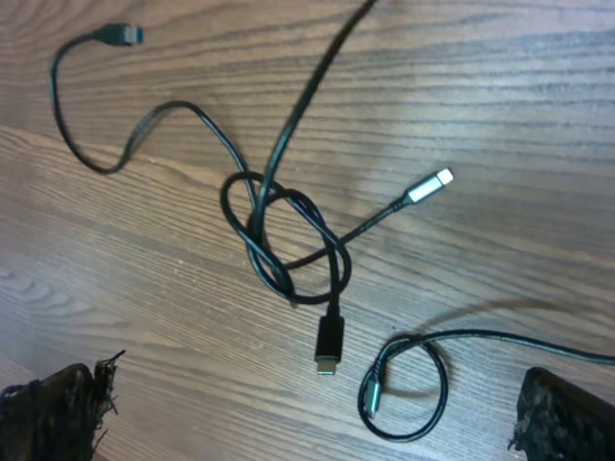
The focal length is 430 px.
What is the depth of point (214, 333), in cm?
36.1
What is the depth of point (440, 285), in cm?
27.1
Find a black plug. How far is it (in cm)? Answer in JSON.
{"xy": [332, 324], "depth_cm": 19.7}
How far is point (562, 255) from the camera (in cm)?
23.8
